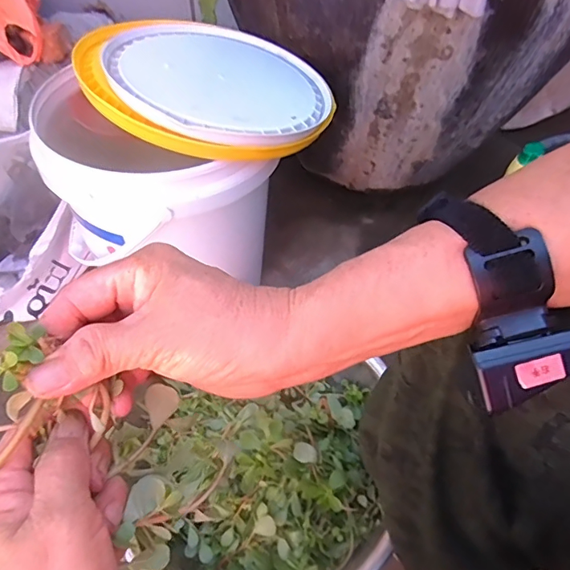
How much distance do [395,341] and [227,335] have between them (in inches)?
3.38

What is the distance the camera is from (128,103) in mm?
482

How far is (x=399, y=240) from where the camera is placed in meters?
0.238

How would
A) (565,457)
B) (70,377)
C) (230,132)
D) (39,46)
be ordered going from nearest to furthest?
(70,377)
(565,457)
(230,132)
(39,46)

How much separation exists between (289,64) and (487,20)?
241mm

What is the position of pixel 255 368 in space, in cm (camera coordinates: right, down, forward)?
(-1.3, 3.8, 21.9)

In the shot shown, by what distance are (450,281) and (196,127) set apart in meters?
0.331

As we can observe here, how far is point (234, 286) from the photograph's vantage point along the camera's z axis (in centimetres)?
23.1

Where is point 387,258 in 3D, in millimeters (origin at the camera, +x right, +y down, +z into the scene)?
(49, -13, 232)

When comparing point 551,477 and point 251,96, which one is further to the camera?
point 251,96

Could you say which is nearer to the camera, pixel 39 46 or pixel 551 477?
pixel 551 477

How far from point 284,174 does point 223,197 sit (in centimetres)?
45.3

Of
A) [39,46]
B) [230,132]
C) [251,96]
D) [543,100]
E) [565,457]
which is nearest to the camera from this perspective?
[565,457]

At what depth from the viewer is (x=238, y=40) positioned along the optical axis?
25.23 inches

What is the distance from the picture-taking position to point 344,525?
0.529 m

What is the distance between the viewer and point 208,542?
54.5 cm

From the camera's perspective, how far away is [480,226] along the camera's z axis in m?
0.231

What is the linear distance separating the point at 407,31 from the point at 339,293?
1.585 ft

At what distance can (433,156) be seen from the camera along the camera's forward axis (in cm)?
83.3

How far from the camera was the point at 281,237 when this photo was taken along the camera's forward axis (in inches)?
35.42

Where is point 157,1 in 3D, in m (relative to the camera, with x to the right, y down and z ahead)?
(-0.308, -0.687, 1.162)

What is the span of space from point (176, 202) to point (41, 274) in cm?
37.7

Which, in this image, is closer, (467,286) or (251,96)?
(467,286)
